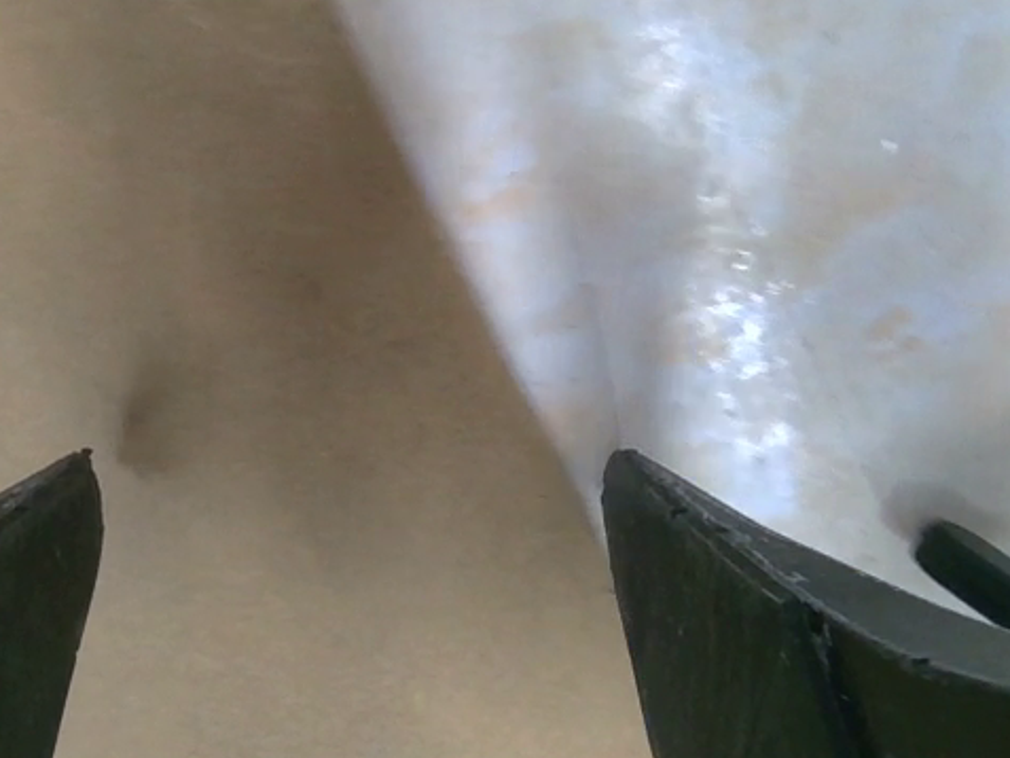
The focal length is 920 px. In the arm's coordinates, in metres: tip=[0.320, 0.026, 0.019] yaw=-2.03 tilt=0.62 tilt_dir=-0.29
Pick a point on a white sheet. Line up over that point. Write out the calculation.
White sheet: at (833, 119)
Where the gripper would land: (356, 459)
Error right in the image ≈ 0.070 m
Error up in the image ≈ 0.056 m
Image right, in the arm's axes = (cos(yaw), sin(yaw)) = (cos(-2.03), sin(-2.03)) = (-0.443, -0.896)
Image up, in the arm's axes = (-sin(yaw), cos(yaw)) = (0.896, -0.443)
Move = error right · image right + error up · image up = 0.070 · (-0.443, -0.896) + 0.056 · (0.896, -0.443) = (0.019, -0.088) m
Target = tip + move = (0.320, 0.026) + (0.019, -0.088) = (0.339, -0.062) m
Length of the move = √(0.019² + (-0.088)²) = 0.090 m
Lined up to begin with (within 0.02 m)? 0.090 ≥ 0.02, so no
